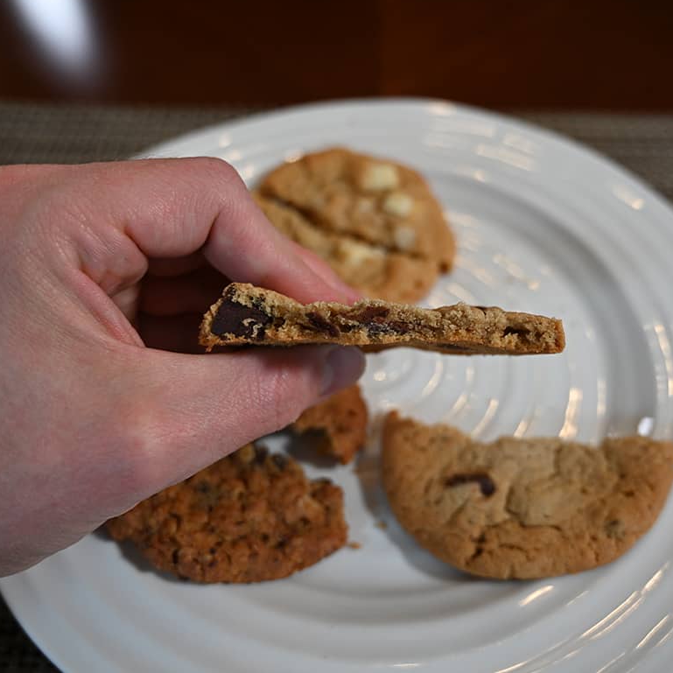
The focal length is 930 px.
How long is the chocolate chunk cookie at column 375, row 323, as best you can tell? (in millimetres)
around 90 millimetres
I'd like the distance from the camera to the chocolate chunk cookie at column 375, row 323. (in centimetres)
About 23 centimetres from the camera.
